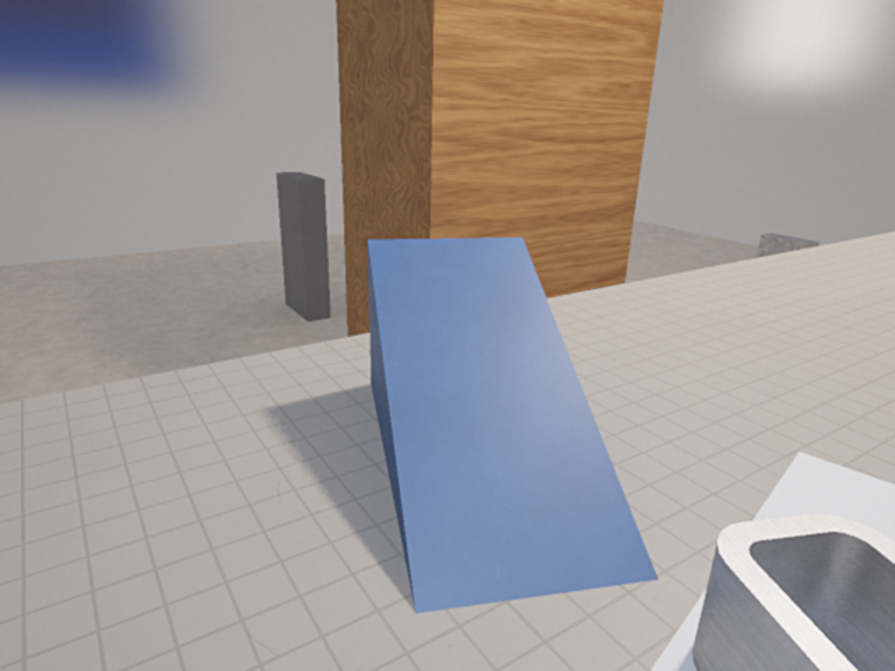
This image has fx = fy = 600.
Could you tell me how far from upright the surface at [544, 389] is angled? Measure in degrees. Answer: 64 degrees
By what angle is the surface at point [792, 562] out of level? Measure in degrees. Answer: 90 degrees
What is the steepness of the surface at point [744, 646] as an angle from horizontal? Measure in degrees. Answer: 90 degrees
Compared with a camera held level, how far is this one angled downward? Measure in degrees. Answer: 21 degrees
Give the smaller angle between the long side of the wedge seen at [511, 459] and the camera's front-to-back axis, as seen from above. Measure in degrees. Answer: 12 degrees
